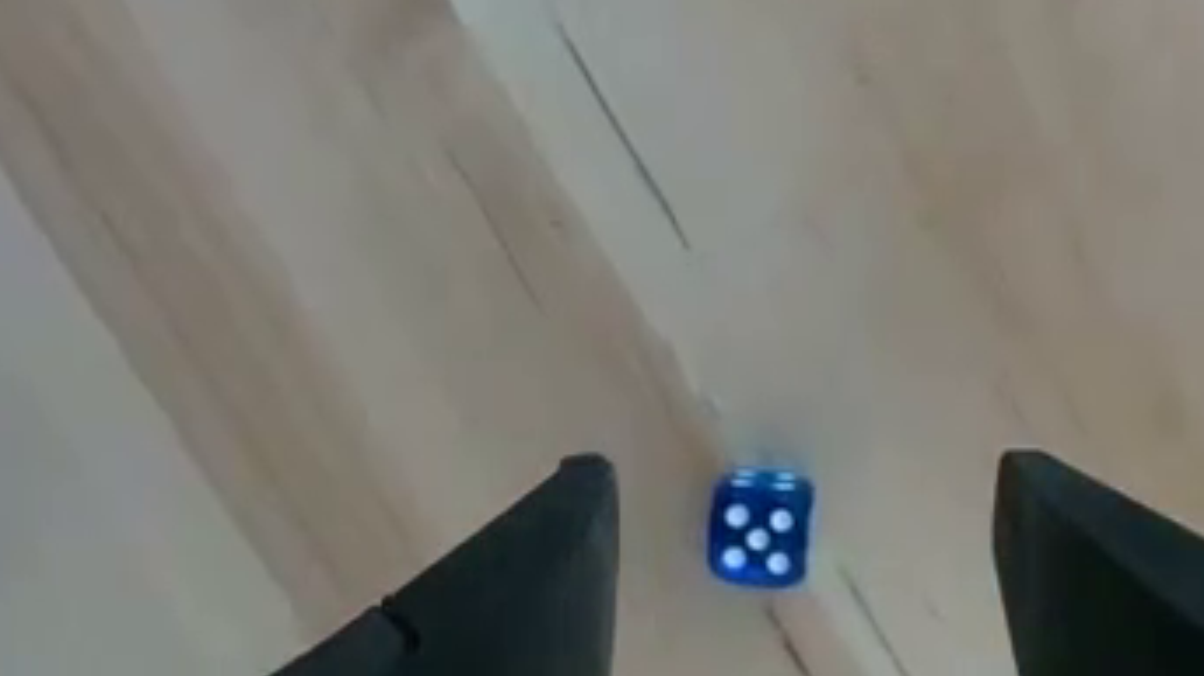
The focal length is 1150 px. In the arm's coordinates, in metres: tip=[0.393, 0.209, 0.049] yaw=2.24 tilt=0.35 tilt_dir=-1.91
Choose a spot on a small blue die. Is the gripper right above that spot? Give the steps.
Small blue die: pixel (768, 495)
Going straight down, the gripper lands at: (873, 432)
Gap right in the picture ≈ -0.013 m
Gap up in the picture ≈ -0.007 m
Picture right, in the arm's axes = (cos(yaw), sin(yaw)) = (cos(2.24), sin(2.24)) = (-0.620, 0.784)
Picture up, in the arm's axes = (-sin(yaw), cos(yaw)) = (-0.784, -0.620)
Move = gap right · picture right + gap up · picture up = -0.013 · (-0.620, 0.784) + (-0.007) · (-0.784, -0.620) = (0.014, -0.006) m
Goal = tip + move = (0.393, 0.209) + (0.014, -0.006) = (0.407, 0.203) m
Length of the move = √(0.014² + (-0.006)²) = 0.015 m
Lined up (within 0.02 m)? 0.015 < 0.02, so yes
